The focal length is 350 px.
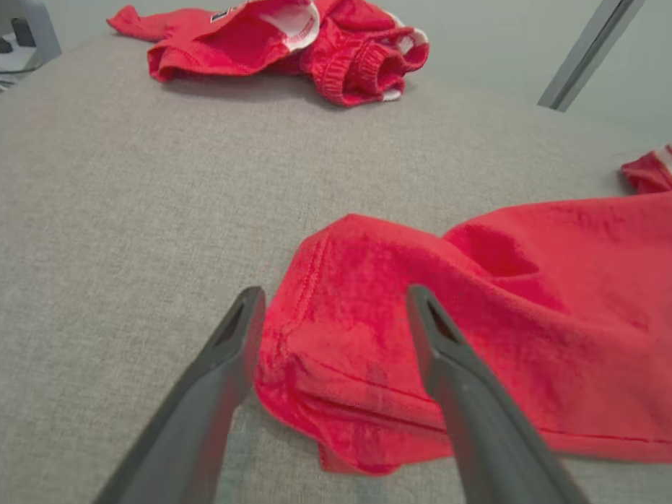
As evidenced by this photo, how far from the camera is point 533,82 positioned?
0.659 m

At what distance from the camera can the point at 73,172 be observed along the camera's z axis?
209 millimetres

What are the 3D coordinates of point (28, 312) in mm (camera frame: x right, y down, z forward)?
(-137, 27, 154)

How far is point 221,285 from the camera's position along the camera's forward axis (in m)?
0.175

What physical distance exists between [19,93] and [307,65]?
0.217 m

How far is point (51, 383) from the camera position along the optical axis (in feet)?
0.456

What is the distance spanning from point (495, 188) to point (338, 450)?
0.695 ft

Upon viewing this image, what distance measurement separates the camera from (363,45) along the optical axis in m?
0.283

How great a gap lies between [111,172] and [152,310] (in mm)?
103

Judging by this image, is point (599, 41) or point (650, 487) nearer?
point (650, 487)

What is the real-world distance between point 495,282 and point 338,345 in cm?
7.5

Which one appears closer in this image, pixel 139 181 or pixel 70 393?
pixel 70 393

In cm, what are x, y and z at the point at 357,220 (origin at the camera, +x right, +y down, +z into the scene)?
(1.0, -1.5, 17.2)

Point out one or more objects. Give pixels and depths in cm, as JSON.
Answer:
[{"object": "garment", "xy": [603, 305], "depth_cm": 14.9}]

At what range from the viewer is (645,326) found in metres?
0.141

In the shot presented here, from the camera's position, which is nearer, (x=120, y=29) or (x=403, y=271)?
(x=403, y=271)

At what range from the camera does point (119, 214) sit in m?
0.193

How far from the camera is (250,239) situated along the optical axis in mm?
195
